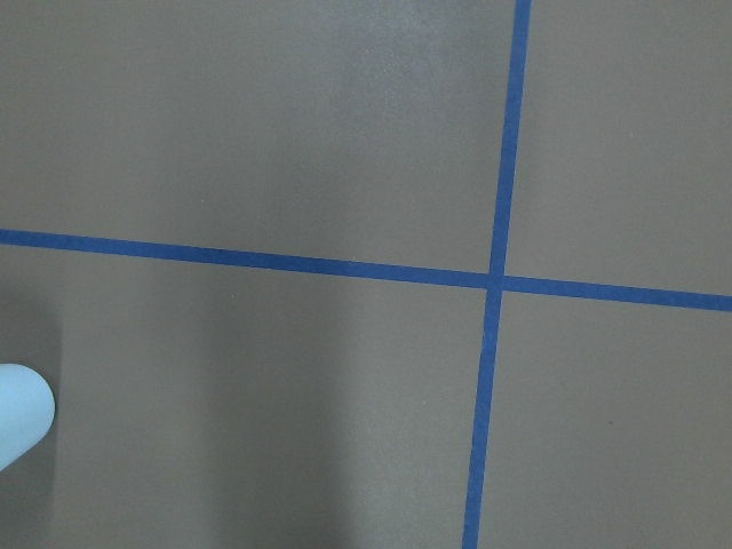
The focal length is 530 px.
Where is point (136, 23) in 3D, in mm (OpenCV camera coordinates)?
(-151, -163, 345)

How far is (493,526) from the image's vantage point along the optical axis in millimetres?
343

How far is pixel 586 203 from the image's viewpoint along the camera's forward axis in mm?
340

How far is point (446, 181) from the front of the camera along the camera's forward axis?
34.2 centimetres

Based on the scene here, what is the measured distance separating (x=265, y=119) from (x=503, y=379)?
229mm

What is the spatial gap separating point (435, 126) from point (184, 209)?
0.172 meters

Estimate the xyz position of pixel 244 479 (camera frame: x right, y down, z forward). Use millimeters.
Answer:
(-80, 136, 346)

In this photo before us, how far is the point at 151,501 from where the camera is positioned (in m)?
0.347

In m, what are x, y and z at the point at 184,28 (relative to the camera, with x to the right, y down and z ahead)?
(-0.119, -0.160, 0.344)

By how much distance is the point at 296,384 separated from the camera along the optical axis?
1.132 feet

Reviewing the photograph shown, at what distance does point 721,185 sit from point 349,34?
0.850 ft

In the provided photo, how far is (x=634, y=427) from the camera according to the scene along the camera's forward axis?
0.341 meters

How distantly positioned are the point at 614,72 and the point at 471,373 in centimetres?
21.5

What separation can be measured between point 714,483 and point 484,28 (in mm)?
331

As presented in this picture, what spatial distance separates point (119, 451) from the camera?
347 millimetres

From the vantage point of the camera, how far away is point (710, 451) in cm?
34.0

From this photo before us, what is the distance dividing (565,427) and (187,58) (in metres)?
0.344

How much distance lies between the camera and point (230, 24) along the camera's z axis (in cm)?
34.4
